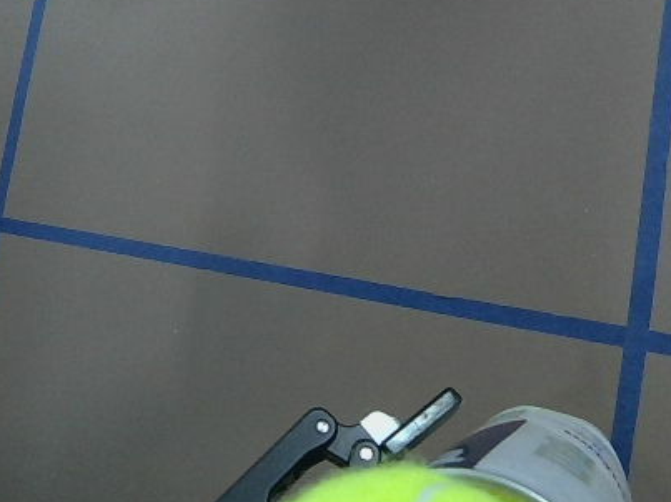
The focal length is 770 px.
Prompt: Depth estimate for the spot at column 237, row 324, please.
A) 44.2 cm B) 22.5 cm C) 16.0 cm D) 31.5 cm
Response: A

Prompt: Depth estimate for the spot at column 661, row 411, please.
A) 36.0 cm B) 25.0 cm
Response: A

Prompt: Depth estimate for the spot at column 262, row 175, please.
A) 21.5 cm B) 44.5 cm
Response: B

Prompt: Depth estimate for the spot at column 636, row 263, please.
A) 8.6 cm B) 22.7 cm C) 36.9 cm D) 14.0 cm
Response: C

Prompt: Depth estimate for the spot at column 440, row 339, please.
A) 40.0 cm B) 133.4 cm C) 73.0 cm
Response: A

Prompt: Depth estimate for the spot at column 492, row 359, please.
A) 39.0 cm B) 4.0 cm C) 18.2 cm D) 8.5 cm
Response: A

Prompt: Compute the depth of the spot at column 100, row 172 in camera coordinates.
A) 83.8 cm B) 48.6 cm
Response: B

Prompt: Measure how far the spot at column 492, row 359 and the spot at column 100, row 172 are from each other.
A) 57.2 cm B) 121.7 cm C) 26.9 cm D) 259.1 cm
Response: C

